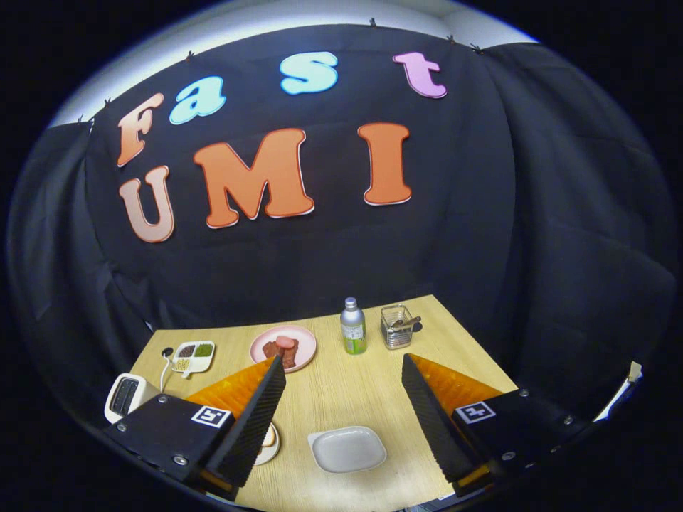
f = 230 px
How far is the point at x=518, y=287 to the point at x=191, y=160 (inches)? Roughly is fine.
52in.

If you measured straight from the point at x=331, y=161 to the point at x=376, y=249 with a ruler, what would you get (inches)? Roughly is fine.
14in.

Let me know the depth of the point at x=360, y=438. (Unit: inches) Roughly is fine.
13in.

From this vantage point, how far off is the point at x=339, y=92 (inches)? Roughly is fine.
22in.

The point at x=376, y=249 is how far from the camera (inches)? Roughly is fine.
31in.

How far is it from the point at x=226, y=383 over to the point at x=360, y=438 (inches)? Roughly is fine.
16in.

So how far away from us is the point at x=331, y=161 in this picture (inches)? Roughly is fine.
26in.

